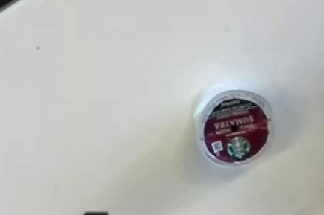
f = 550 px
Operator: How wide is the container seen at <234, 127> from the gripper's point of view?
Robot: Approximately 44 millimetres
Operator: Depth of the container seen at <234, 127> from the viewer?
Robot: Approximately 331 millimetres
